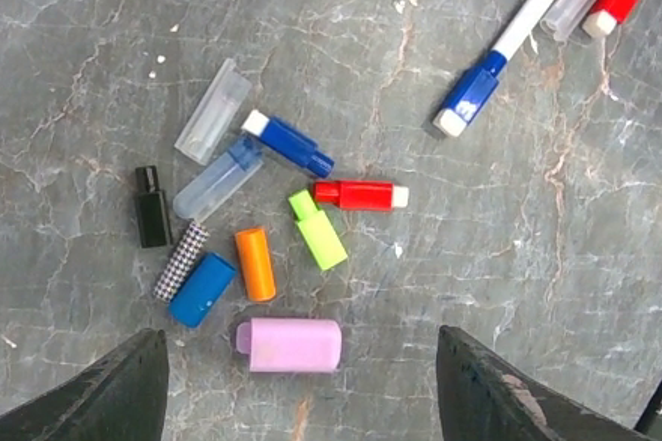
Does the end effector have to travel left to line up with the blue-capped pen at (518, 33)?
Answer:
No
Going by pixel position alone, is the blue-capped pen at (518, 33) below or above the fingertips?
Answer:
Above
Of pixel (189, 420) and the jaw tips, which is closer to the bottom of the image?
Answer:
Pixel (189, 420)
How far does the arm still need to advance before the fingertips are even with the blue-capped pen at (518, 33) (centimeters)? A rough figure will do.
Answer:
Approximately 17 cm
